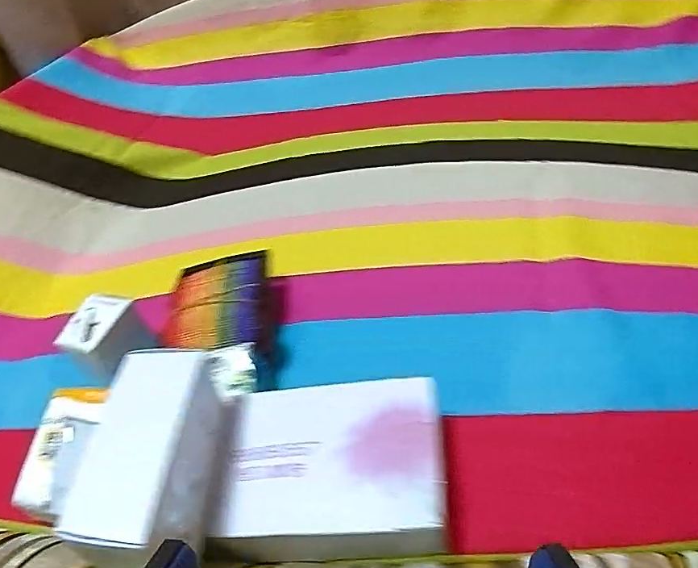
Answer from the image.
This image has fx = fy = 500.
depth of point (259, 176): 436 millimetres.
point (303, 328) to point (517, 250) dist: 138 millimetres.
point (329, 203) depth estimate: 373 millimetres.
